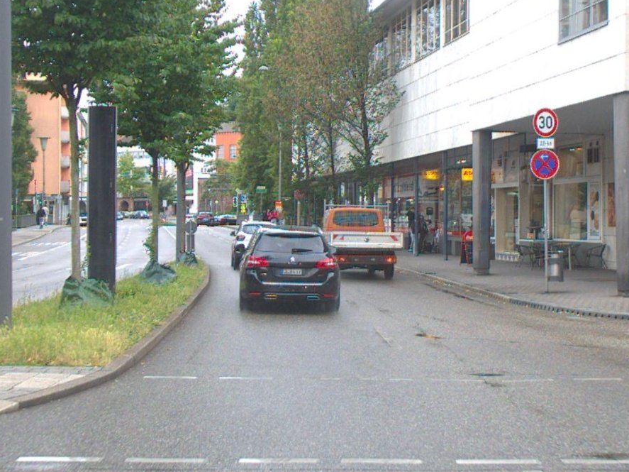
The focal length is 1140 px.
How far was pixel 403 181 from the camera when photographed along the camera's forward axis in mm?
54692

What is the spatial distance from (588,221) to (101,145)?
63.3 feet

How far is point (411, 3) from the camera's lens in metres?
45.2

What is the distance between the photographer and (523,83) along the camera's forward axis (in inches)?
1102

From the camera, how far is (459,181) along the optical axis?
148 feet

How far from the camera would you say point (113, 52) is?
15.8 metres

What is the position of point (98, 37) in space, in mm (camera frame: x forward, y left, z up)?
(15981, 3003, 2644)

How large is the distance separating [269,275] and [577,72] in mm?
9265

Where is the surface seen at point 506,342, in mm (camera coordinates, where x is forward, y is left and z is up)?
(15937, -2680, -1410)

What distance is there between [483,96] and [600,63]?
7957mm

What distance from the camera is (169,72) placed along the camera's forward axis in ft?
77.0

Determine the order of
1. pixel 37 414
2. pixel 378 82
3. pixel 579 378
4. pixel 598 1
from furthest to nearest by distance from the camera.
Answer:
pixel 378 82, pixel 598 1, pixel 579 378, pixel 37 414

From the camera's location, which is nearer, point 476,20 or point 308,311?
point 308,311

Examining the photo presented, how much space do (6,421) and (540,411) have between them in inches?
170

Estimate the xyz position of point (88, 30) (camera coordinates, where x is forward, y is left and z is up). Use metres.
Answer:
(15.91, 3.13, 2.72)

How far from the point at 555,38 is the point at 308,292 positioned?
10149 mm

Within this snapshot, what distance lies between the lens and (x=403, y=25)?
47.6m

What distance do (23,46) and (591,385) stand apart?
9.59m

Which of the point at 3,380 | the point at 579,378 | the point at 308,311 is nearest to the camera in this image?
the point at 3,380

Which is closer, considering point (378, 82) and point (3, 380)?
point (3, 380)

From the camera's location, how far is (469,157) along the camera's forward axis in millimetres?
38172

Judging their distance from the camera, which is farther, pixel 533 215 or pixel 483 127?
pixel 533 215

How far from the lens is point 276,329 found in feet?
56.7
